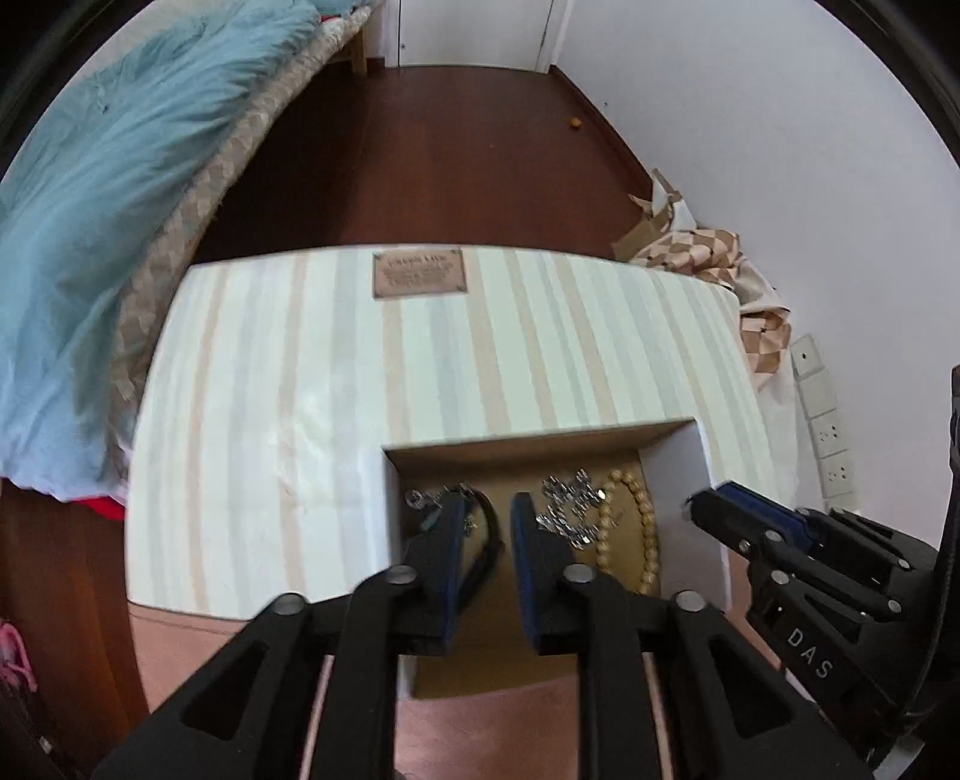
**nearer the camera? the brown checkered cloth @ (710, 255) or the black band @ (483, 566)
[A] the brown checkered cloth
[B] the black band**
B

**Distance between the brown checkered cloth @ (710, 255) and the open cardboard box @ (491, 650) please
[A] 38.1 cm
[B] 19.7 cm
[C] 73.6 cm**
C

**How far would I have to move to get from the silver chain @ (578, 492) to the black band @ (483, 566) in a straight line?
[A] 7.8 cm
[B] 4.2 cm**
A

